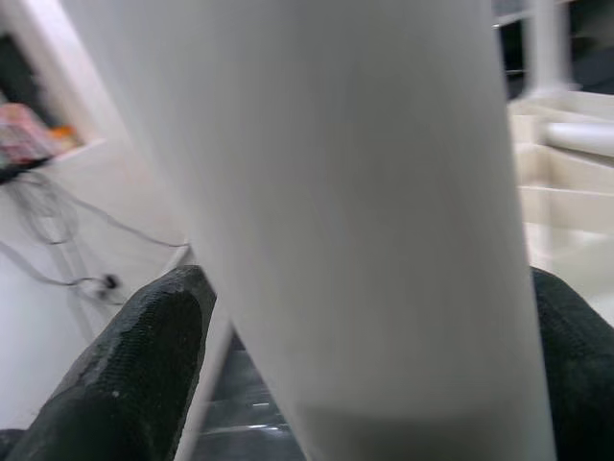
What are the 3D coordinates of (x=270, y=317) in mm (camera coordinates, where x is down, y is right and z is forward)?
(13, -7, 61)

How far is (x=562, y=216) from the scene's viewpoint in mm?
342

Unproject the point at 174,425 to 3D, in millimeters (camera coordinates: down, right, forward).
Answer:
(33, -24, 68)

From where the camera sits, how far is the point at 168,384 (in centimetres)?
6.7

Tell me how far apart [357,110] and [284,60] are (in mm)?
11

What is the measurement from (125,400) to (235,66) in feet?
0.17

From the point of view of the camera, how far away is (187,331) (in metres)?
0.08

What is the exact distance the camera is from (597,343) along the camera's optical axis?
2.41 inches

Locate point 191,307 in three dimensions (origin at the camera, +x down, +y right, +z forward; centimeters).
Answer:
(1.5, -2.5, 8.1)

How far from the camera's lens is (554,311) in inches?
2.67

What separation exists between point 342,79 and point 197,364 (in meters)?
0.06

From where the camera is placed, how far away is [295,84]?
51mm

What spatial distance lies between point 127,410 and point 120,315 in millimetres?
21

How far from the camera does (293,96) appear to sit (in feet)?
0.17

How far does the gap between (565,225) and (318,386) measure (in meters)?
0.35

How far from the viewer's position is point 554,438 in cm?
6.3

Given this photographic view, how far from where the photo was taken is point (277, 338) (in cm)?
6.2

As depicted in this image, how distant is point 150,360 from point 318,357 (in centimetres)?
2.9
